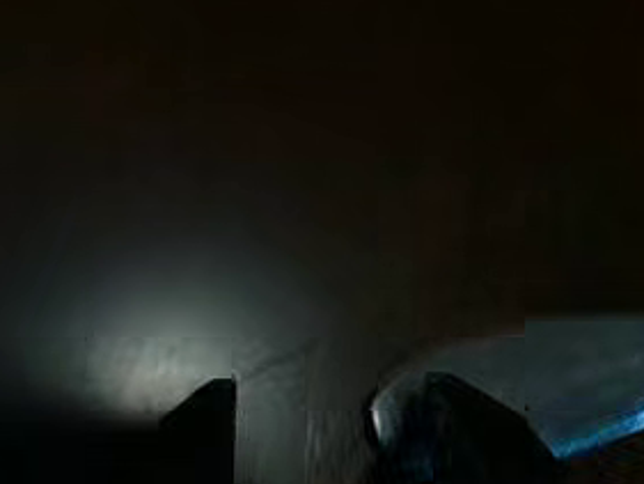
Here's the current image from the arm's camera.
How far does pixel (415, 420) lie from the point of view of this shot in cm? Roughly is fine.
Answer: About 11cm.
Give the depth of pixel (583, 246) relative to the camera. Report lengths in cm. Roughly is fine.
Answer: About 13cm.
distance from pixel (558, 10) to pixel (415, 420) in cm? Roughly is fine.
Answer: About 7cm.
